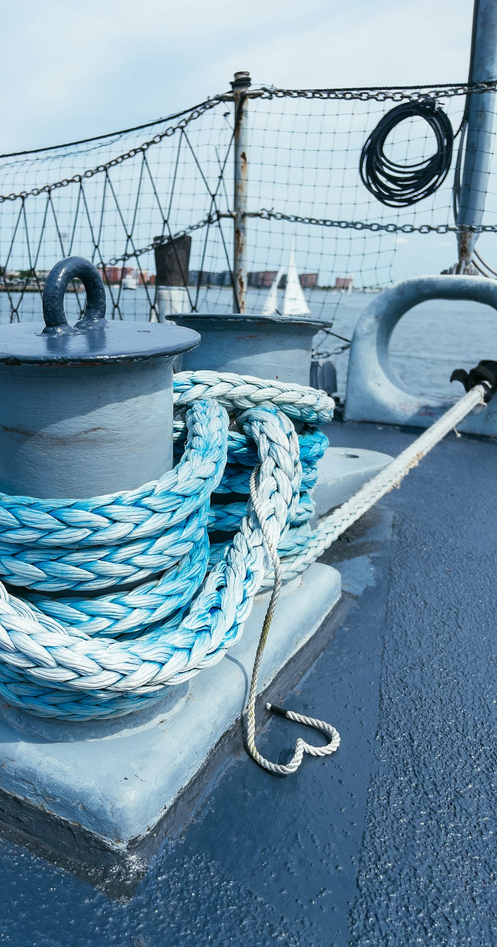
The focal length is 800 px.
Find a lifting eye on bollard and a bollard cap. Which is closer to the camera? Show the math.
Lifting eye on bollard: at (59, 292), depth ≈ 125.4 cm
Bollard cap: at (253, 318), depth ≈ 169.8 cm
Comparison: 125.4 < 169.8
Closer to the camera: lifting eye on bollard
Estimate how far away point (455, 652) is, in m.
1.836
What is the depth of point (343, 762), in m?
1.482
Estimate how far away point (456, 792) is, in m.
1.429
